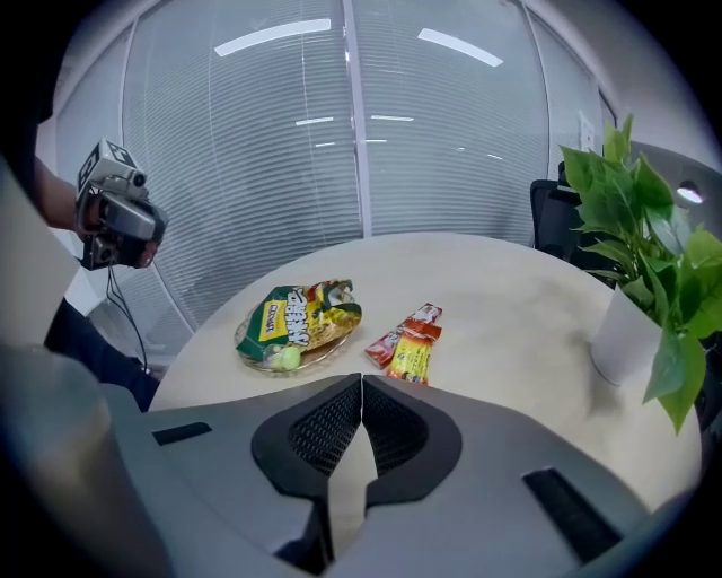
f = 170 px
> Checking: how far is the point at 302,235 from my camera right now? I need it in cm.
Approx. 63.1 cm
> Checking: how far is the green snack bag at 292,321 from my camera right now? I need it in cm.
Approx. 19.9 cm
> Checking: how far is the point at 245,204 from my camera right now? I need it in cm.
Approx. 53.0 cm
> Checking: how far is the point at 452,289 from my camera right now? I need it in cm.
Approx. 27.3 cm
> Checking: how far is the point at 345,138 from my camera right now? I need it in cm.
Approx. 46.9 cm
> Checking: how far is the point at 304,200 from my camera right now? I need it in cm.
Approx. 56.5 cm
